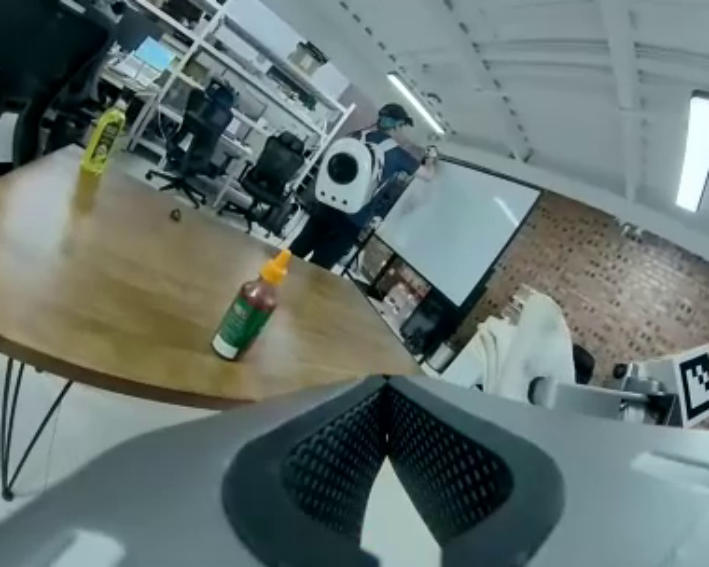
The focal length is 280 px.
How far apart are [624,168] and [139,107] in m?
5.398

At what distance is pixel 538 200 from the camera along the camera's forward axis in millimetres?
1462

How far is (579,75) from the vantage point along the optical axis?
59.92 inches

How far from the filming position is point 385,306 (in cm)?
369.8

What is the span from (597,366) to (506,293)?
129.6 centimetres

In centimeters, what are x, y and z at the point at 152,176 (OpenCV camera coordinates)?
(-205.3, -100.1, 241.4)

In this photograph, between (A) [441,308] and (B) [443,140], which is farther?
(B) [443,140]

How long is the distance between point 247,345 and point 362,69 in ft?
15.616

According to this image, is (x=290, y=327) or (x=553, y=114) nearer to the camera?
(x=290, y=327)

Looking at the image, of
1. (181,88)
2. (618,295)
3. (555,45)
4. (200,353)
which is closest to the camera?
(200,353)

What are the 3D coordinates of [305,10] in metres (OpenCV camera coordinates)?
(-0.799, -3.702, 2.817)

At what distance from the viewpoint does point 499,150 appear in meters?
3.802

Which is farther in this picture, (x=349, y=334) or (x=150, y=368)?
(x=349, y=334)

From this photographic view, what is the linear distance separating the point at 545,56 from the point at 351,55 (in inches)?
117.73

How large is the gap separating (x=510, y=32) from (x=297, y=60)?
8.051ft

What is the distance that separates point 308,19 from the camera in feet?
9.619

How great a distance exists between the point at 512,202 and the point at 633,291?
77.72 inches

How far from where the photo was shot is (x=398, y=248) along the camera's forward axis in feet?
7.317

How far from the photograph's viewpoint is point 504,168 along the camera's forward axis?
366.8 cm

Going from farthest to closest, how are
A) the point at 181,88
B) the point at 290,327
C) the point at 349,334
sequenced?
the point at 181,88
the point at 349,334
the point at 290,327

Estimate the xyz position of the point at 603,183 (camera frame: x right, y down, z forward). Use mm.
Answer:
(3016, -1137, 2514)

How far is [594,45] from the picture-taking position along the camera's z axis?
1164 mm

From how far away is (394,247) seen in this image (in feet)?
7.437
